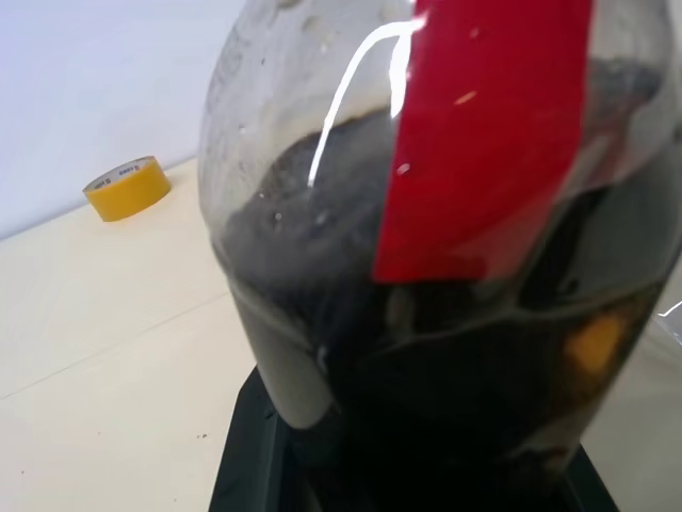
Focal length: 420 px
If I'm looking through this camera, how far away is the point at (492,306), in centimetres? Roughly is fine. 10 cm
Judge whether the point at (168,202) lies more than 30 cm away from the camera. Yep
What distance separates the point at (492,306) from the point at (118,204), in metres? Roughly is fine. 0.44 m
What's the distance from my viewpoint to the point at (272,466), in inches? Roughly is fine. 2 in
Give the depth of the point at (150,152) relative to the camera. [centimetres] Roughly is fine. 55 cm
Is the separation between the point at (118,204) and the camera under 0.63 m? Yep
